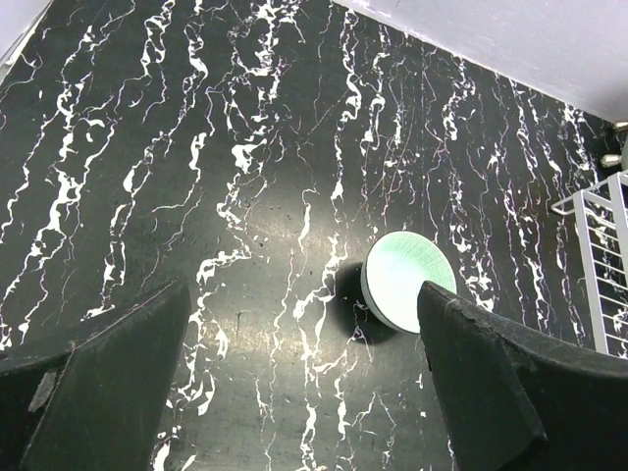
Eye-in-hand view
Question: Which would the camera see as farther away: the point at [78, 431] or the mint bowl at [407, 280]?
Answer: the mint bowl at [407, 280]

Question: Please tell me the depth of the point at [239, 161] as seen from the camera. A rough figure will do.
Answer: 456 mm

Question: Find the distance between the point at [526, 20] and the camera. A rough figure will do.
Answer: 629 mm

Question: How far does the camera sit from the point at [558, 236]? A rough figure will do.
Answer: 599 mm

Question: What depth would a depth sensor at the camera report for the point at [341, 292]? A rough figure will do.
Answer: 437 mm

